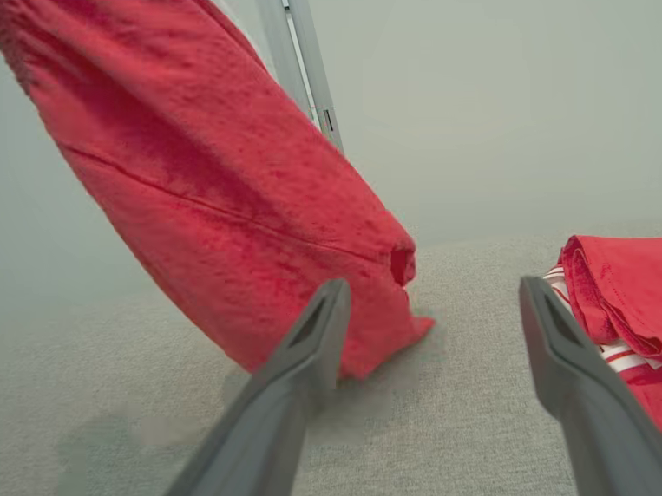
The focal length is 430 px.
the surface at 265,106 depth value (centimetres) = 22
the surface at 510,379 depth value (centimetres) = 27
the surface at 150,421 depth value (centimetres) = 33
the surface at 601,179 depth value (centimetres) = 70
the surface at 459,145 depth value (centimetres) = 73
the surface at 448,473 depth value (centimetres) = 22
